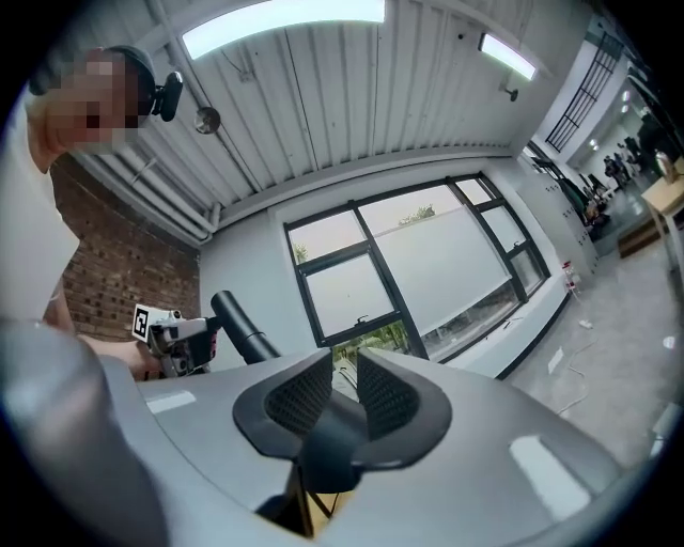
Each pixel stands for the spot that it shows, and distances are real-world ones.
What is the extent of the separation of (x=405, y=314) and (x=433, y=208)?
153.4cm

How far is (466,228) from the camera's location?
188.7 cm

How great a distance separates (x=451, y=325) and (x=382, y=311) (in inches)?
33.34

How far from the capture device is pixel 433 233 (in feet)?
6.173

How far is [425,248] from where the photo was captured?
181.8cm

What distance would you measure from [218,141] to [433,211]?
8.614 ft

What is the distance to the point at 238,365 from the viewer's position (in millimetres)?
1257

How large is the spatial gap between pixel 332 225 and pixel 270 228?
0.758 metres

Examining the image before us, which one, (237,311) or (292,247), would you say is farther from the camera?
(292,247)

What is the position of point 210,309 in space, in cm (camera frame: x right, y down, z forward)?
(-146.5, 43.8, 144.9)

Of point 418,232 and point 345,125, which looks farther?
point 418,232

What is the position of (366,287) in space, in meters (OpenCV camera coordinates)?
(0.240, 0.198, 1.702)

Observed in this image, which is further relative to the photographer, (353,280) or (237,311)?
(353,280)

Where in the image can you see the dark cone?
(327, 465)

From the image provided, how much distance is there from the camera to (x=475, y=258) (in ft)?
5.716

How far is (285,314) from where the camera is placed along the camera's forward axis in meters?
1.394

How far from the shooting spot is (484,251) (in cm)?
176.4

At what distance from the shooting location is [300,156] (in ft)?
5.079
